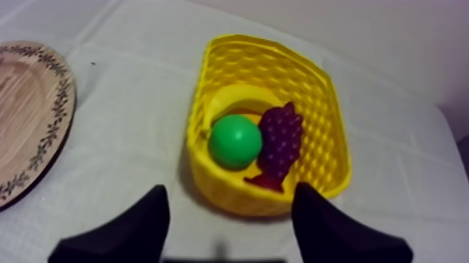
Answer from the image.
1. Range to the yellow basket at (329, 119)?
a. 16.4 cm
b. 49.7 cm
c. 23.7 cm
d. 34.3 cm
d. 34.3 cm
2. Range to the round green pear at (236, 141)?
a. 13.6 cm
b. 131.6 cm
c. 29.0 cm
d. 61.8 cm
c. 29.0 cm
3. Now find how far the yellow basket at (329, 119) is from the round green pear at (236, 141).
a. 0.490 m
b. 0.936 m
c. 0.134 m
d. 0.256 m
c. 0.134 m
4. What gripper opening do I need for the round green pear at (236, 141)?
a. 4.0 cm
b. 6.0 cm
b. 6.0 cm
